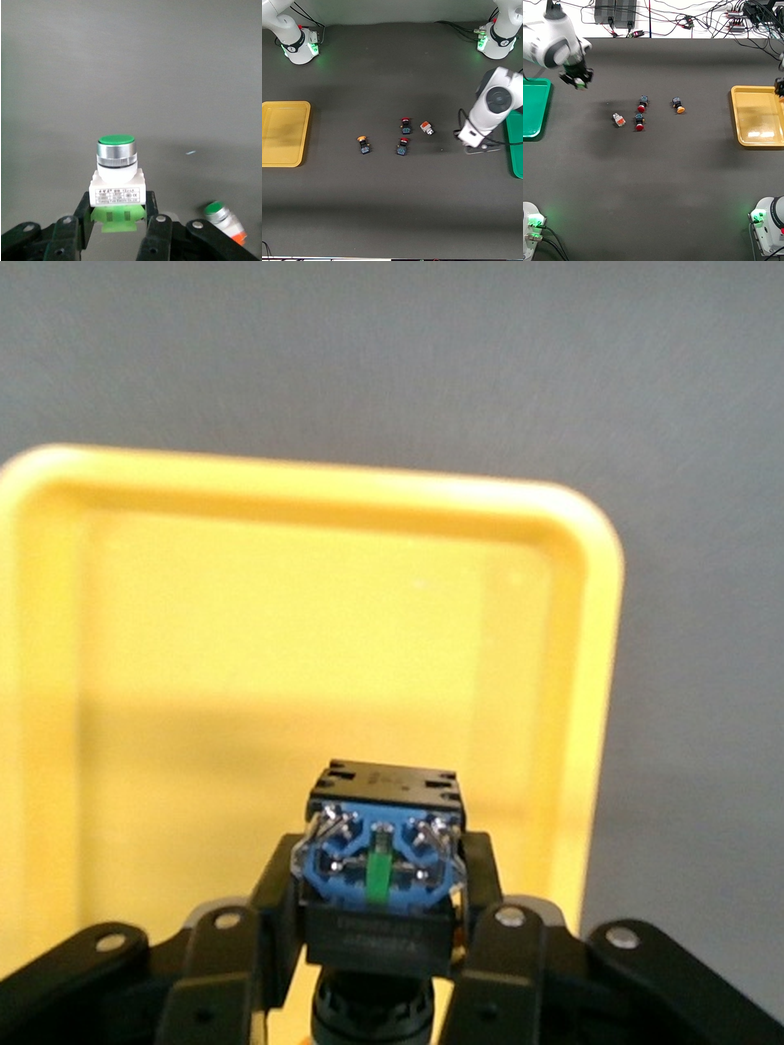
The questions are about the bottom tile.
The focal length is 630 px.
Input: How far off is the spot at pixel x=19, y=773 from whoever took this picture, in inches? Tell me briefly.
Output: From the viewpoint of this photo, the spot at pixel x=19, y=773 is 11 in away.
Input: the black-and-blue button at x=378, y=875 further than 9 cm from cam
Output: Yes
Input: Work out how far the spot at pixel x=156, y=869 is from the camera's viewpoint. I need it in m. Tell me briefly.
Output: Along the camera's viewing axis, the spot at pixel x=156, y=869 is 0.31 m out.
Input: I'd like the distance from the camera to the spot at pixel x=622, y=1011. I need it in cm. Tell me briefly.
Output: The estimated depth of the spot at pixel x=622, y=1011 from the camera is 10 cm.
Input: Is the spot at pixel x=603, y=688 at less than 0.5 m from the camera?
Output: Yes
